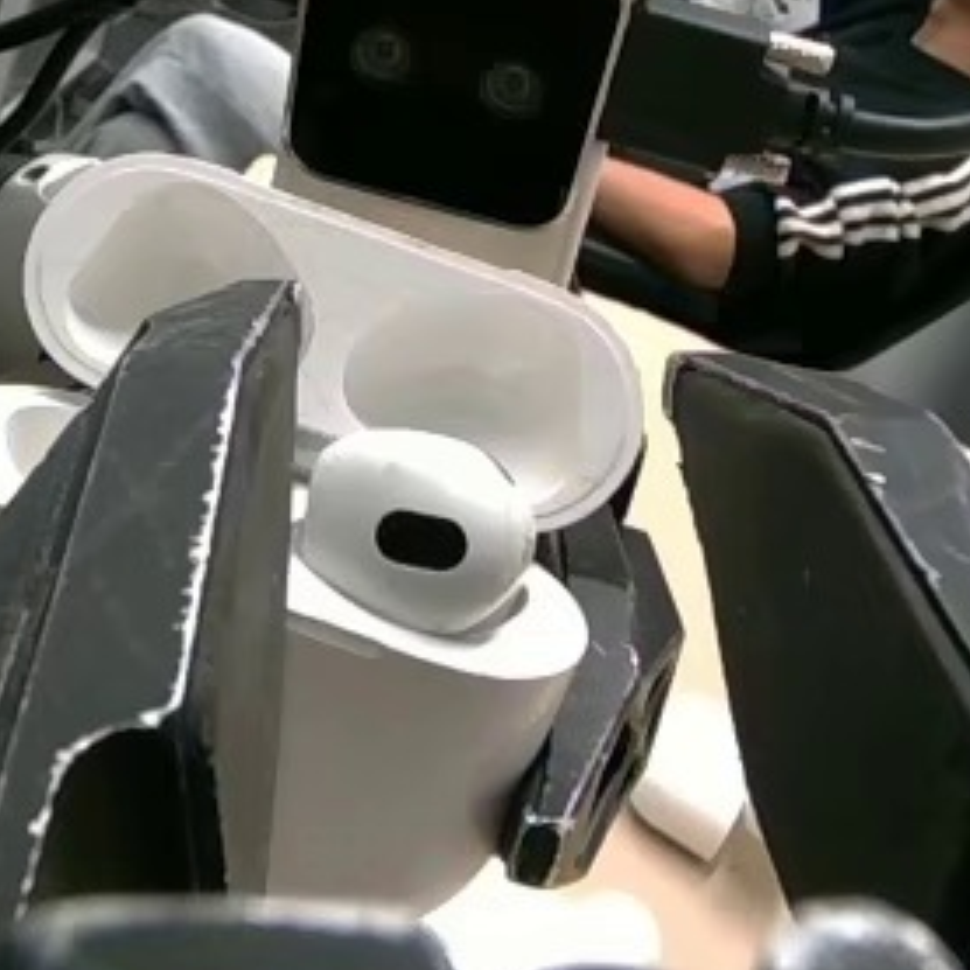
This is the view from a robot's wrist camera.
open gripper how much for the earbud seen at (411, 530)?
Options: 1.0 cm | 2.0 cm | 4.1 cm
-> 2.0 cm
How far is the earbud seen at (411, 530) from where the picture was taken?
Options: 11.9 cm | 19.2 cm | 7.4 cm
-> 11.9 cm
